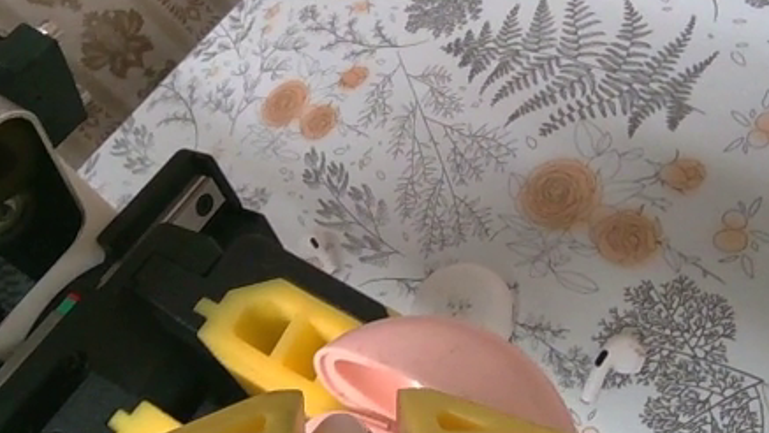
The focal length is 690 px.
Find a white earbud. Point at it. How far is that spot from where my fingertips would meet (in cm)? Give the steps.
Where the fingertips would meet: at (351, 421), depth ≈ 9.3 cm
White earbud: at (622, 354), depth ≈ 27.8 cm
Ahead = object depth - fingertip depth = 27.8 - 9.3 = 18.5 cm
Right of the fingertips ≈ 11.2 cm
Down from the fingertips ≈ 4.4 cm
Straight-line distance = sqrt(ahead^2 + right^2 + down^2) = sqrt(18.5^2 + 11.2^2 + 4.4^2) = 22.1 cm
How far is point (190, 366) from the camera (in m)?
0.166
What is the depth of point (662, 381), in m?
0.276
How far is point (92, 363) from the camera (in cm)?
14.4
